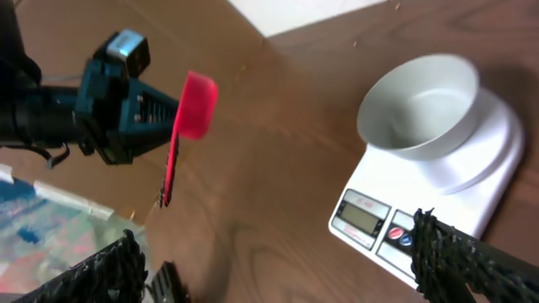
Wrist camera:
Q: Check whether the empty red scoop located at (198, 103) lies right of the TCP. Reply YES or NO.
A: NO
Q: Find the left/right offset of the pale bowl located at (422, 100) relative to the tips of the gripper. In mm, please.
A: 183 mm right, more or less.
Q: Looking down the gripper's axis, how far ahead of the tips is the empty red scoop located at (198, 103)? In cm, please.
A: About 15.0 cm.
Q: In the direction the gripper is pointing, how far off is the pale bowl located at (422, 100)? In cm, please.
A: Roughly 24.7 cm.
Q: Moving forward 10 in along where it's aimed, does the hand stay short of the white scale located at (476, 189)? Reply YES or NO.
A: NO
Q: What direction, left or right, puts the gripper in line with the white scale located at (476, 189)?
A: Right, as far as I can tell.
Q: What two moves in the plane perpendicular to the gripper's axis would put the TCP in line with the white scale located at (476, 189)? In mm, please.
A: You'd move 195 mm right and 68 mm down.
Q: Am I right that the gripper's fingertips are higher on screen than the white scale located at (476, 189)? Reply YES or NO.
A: NO.
